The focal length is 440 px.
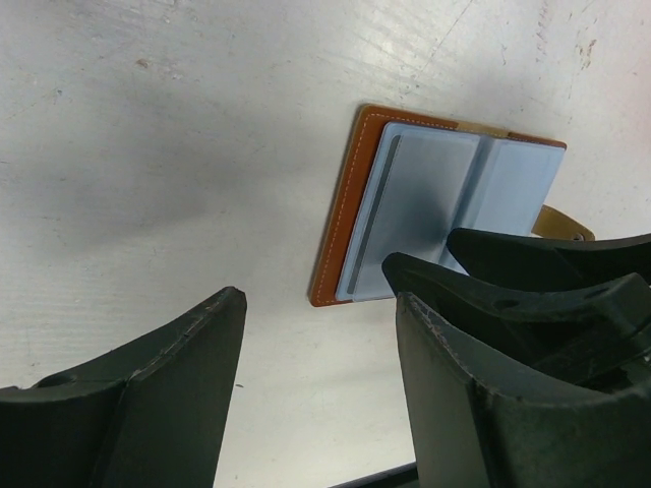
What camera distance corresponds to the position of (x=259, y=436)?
27.0 centimetres

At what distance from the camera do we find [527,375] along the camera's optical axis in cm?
7.7

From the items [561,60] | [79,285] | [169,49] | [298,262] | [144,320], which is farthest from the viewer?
[561,60]

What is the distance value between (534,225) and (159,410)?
285 millimetres

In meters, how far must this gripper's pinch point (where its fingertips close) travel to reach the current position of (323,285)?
0.078

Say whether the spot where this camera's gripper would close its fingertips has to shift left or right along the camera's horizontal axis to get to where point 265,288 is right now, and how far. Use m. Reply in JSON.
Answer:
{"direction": "left", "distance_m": 0.026}

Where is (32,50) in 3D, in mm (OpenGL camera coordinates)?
(-85, 56, -128)

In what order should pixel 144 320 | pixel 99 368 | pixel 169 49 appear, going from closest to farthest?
pixel 99 368
pixel 169 49
pixel 144 320

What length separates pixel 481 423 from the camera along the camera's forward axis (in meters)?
0.062

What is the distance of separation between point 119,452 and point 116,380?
0.012m

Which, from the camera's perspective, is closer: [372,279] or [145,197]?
[145,197]

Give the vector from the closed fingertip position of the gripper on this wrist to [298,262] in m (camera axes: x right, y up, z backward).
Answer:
(-0.011, 0.010, -0.068)

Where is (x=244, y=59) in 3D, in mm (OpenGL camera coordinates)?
(-29, 66, -158)

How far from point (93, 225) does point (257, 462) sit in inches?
7.72

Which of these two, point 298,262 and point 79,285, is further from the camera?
point 298,262

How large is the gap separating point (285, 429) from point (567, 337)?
0.638 feet

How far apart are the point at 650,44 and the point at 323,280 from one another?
0.256 m

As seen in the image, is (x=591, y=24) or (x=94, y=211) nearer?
(x=94, y=211)

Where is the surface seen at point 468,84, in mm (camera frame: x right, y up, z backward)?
(70, 78, -215)

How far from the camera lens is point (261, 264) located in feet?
0.678

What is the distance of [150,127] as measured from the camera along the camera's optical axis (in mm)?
154

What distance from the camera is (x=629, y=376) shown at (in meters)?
0.125

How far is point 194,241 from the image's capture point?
0.184 m

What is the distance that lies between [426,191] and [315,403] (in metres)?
0.153

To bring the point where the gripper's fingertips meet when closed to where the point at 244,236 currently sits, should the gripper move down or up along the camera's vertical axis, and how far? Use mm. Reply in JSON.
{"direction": "up", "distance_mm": 22}

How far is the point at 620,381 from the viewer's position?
129 mm

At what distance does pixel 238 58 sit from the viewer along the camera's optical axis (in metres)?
0.157
